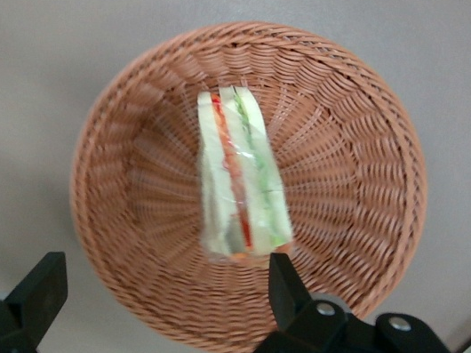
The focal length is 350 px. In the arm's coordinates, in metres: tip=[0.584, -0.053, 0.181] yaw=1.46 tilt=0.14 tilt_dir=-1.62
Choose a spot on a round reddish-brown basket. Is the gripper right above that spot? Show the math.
Round reddish-brown basket: at (342, 136)
Spot straight below the gripper: (201, 184)
Error right in the picture: about 0.122 m
Error up in the picture: about 0.035 m
Picture right, in the arm's axes = (cos(yaw), sin(yaw)) = (cos(1.46), sin(1.46)) = (0.111, 0.994)
Picture up, in the arm's axes = (-sin(yaw), cos(yaw)) = (-0.994, 0.111)
Move = error right * picture right + error up * picture up = 0.122 * (0.111, 0.994) + 0.035 * (-0.994, 0.111) = (-0.021, 0.125) m
New position = tip + move = (0.584, -0.053) + (-0.021, 0.125) = (0.563, 0.072) m
Distance to move = sqrt((-0.021)^2 + 0.125^2) = 0.127 m
Lined up (within 0.02 m)? 0.127 >= 0.02, so no
